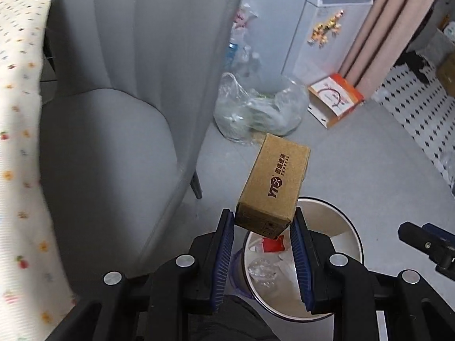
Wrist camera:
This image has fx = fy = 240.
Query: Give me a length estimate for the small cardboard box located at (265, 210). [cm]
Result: 5.1
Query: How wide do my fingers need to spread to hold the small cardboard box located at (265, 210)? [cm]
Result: 2.5
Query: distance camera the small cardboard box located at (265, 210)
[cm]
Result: 10.6
